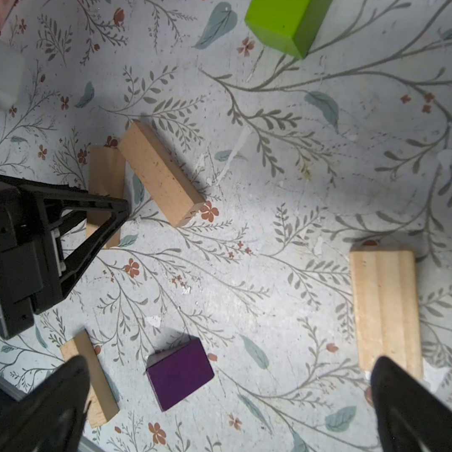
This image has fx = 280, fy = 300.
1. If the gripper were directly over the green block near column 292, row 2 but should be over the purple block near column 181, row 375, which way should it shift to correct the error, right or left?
left
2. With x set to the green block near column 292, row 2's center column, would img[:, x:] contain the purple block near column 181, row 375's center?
no
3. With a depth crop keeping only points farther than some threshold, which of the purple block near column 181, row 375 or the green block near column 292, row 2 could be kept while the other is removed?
the purple block
